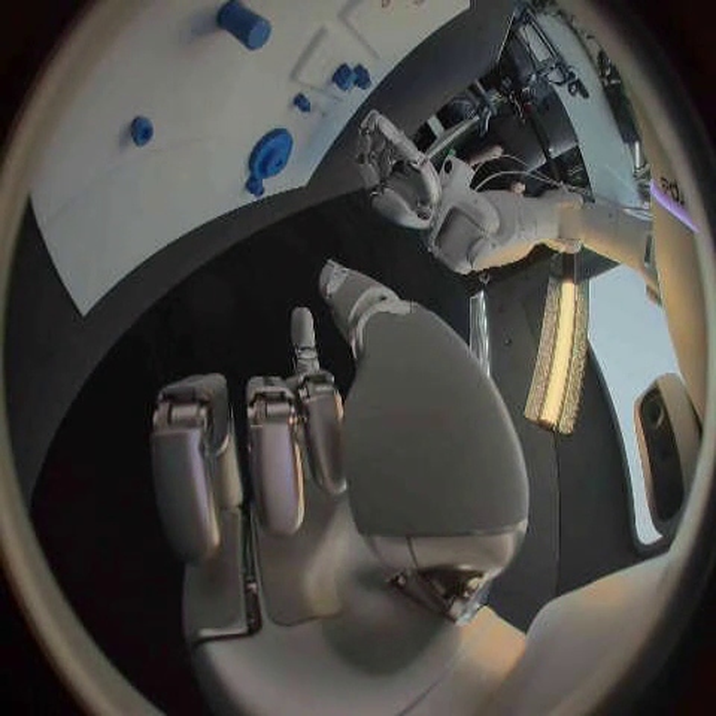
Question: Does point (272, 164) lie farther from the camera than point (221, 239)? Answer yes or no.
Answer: No.

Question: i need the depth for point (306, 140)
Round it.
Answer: 9 in.

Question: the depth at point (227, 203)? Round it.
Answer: 8 in.

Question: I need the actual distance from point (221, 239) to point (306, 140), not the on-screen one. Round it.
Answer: 8 in.

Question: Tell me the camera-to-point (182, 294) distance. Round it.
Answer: 10 in.

